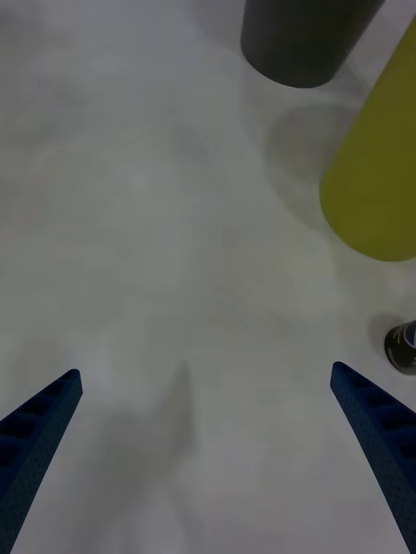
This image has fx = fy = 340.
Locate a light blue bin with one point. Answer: Not in this picture.
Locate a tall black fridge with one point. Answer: No tall black fridge visible.
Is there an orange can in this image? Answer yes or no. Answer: No.
Point to a can. Answer: [402, 347]
Calculate the distance from the spot at [378, 175] to the spot at [352, 228]. Roughly is fine. Spell it out. Answer: Eight centimetres.
